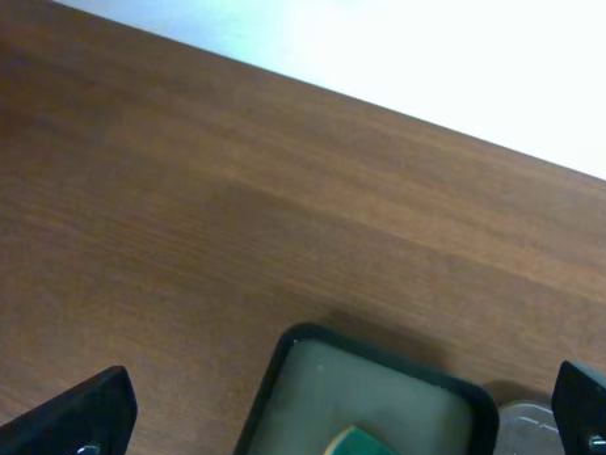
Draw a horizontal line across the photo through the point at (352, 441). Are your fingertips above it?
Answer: yes
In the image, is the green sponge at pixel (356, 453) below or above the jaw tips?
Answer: below
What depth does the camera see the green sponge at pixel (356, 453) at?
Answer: approximately 32.8 cm
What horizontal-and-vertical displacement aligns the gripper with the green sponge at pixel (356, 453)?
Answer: right by 0.7 cm, then down by 22.2 cm
